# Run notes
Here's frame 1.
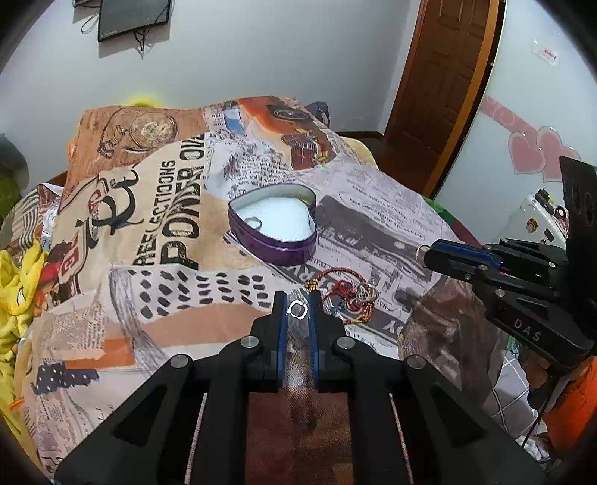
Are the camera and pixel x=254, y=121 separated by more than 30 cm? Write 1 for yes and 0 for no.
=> 1
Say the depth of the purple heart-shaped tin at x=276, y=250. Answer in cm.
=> 21.6 cm
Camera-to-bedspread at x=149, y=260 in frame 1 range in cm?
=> 17.7 cm
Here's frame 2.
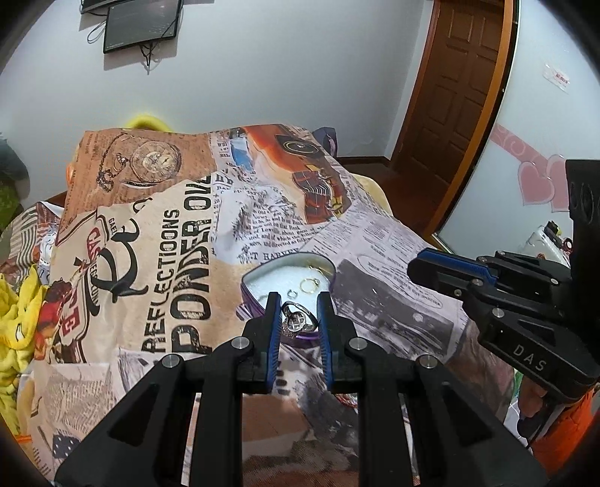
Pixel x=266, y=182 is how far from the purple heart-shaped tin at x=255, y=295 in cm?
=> 32.6 cm
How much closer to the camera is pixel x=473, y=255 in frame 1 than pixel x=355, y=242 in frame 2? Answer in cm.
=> 19.6 cm
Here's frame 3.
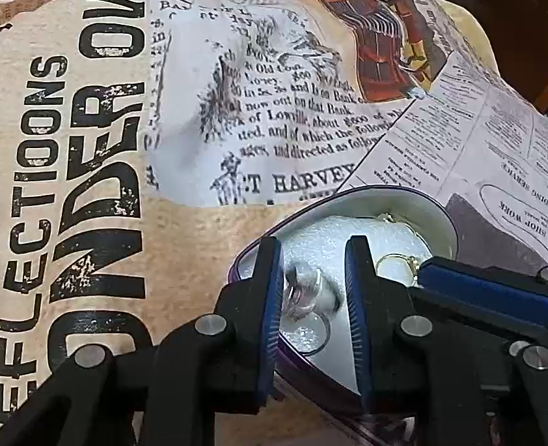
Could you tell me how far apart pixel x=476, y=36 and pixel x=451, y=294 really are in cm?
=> 42.9 cm
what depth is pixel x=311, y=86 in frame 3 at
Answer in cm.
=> 23.3 cm
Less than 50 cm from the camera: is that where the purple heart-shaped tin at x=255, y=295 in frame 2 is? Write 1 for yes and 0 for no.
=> 1
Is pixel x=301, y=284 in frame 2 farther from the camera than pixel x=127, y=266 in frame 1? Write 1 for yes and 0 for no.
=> 1
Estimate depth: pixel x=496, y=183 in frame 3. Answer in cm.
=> 22.3 cm
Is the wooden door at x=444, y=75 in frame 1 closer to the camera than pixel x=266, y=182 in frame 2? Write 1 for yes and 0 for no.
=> 0
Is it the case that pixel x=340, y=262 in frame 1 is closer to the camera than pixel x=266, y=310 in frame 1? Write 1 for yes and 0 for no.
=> 0
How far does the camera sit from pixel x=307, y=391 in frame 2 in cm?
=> 17.1 cm
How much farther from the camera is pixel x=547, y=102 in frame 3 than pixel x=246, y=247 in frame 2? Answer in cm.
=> 72.3 cm
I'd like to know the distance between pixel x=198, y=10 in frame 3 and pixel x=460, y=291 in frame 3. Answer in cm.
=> 22.0 cm
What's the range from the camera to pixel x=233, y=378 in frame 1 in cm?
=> 5.9 cm
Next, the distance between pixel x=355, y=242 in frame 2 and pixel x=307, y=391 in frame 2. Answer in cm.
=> 21.4 cm
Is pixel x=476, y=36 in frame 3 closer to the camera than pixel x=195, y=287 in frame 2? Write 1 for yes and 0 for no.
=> 0
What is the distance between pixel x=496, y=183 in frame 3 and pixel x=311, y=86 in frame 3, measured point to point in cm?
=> 13.2 cm
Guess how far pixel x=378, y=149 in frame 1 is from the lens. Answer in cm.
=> 193.9 cm
